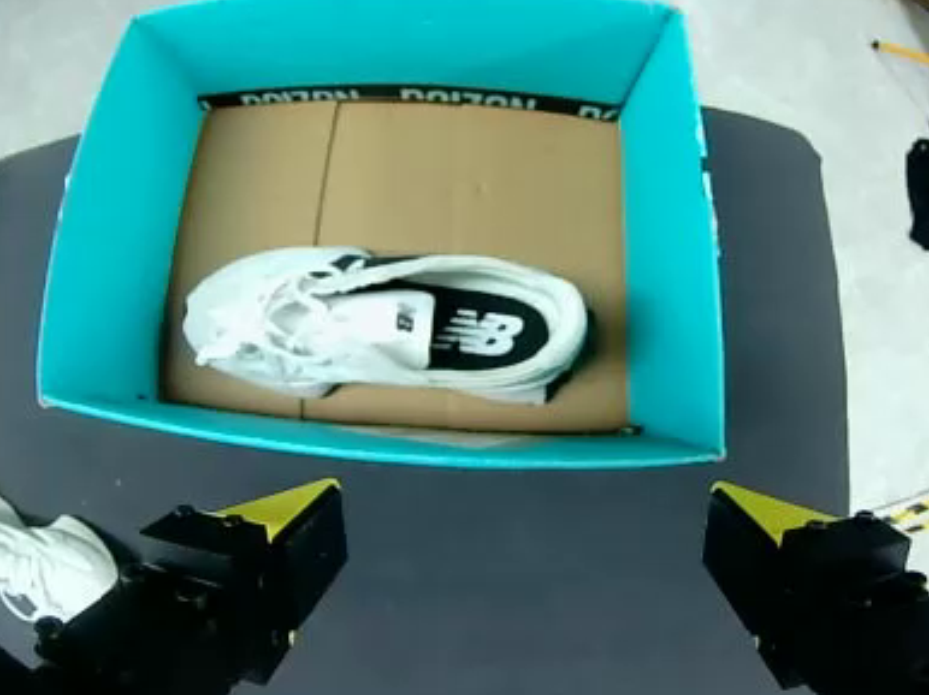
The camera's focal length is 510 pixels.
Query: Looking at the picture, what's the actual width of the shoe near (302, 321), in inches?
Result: 3.0 in
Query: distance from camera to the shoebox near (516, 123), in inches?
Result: 16.4 in
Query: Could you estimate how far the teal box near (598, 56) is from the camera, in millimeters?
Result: 345 mm
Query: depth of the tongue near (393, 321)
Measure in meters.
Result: 0.296 m
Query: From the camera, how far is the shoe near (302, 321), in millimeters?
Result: 295 mm
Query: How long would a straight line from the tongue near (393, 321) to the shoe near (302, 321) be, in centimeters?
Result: 6.1 cm
